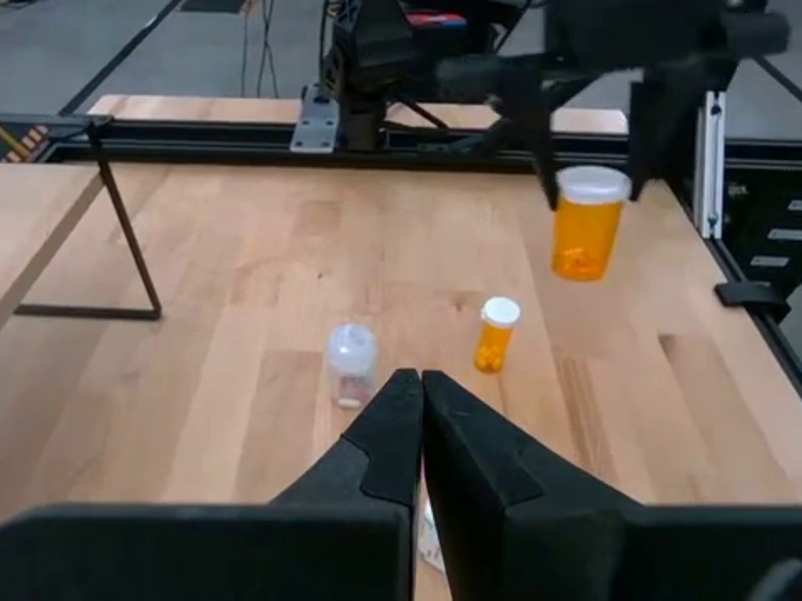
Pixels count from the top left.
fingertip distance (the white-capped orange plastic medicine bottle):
28 centimetres
